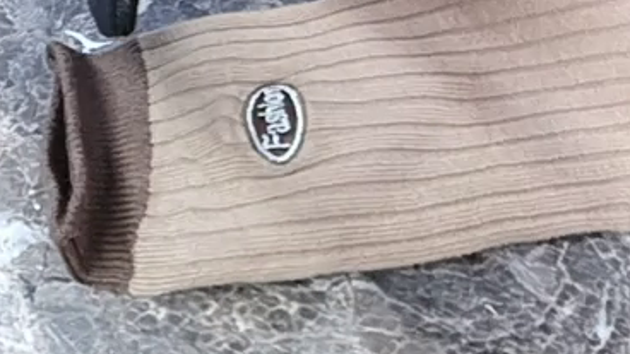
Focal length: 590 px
**After rotating the photo 90 degrees counterclockwise, is the tan sock at 533,91 higher or lower than the oval badge?**
Higher

**Where, right or left, would the tan sock at 533,91 be in a left-right mirrored copy of the picture?**
Left

